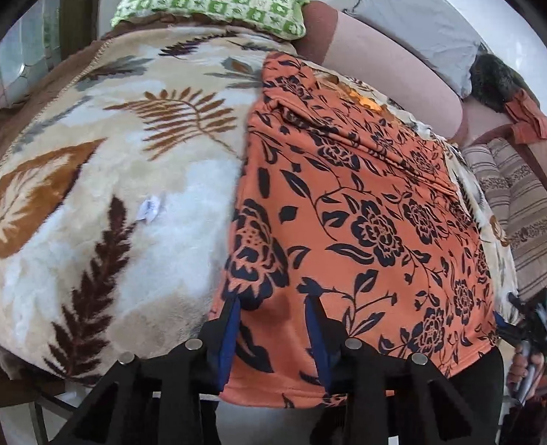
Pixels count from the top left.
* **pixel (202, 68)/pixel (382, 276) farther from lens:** Pixel (202, 68).
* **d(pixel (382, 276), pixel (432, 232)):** 15cm.
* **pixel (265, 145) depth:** 20cm.
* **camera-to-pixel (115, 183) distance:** 15cm.
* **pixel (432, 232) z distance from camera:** 26cm.
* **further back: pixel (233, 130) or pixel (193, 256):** Pixel (233, 130).
